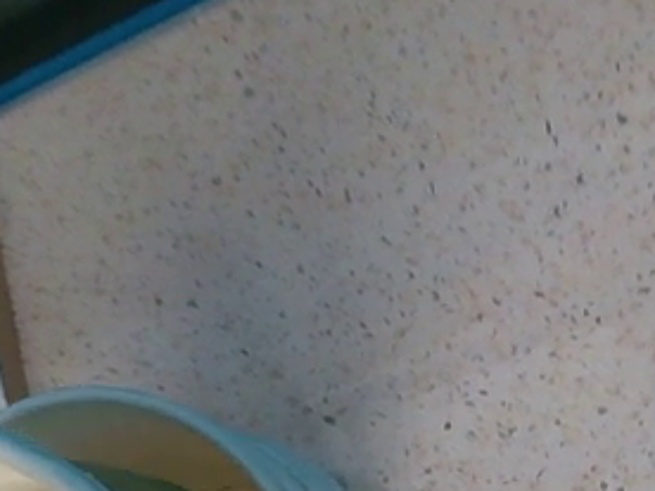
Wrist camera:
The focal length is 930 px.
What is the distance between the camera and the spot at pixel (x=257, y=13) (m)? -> About 0.406 metres from the camera.
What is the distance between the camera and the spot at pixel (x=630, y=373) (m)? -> About 0.339 metres from the camera.
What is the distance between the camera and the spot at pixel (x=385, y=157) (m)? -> About 0.378 metres from the camera.
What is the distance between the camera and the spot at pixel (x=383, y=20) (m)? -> About 0.395 metres from the camera.
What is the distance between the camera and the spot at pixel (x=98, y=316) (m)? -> About 0.379 metres from the camera.
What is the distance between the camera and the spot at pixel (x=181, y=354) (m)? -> About 0.368 metres from the camera.
